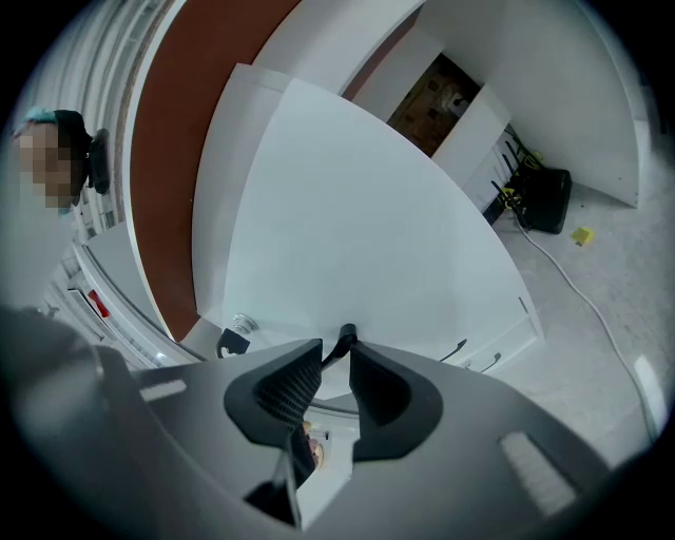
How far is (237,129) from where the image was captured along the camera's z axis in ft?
0.256

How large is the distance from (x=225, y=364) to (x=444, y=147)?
0.624m

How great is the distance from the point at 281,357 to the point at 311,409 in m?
0.519

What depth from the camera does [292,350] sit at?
0.084 m

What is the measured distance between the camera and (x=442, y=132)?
408 millimetres

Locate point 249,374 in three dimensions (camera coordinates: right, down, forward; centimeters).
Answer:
(-3.9, 4.9, 5.6)

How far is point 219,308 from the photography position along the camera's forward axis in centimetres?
18.1

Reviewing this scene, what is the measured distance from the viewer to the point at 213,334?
0.394 metres

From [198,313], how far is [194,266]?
11.1cm

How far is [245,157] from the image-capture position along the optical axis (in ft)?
0.291

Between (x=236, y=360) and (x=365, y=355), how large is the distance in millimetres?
68

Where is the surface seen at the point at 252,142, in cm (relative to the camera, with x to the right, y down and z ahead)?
(-5.7, -8.0, 8.4)

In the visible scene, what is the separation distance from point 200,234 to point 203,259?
31 mm

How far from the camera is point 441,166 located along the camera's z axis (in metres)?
0.399

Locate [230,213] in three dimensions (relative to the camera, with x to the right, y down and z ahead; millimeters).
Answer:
(-87, -40, 111)

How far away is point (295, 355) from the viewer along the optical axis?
0.078m

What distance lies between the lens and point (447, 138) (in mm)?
348

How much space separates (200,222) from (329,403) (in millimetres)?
591
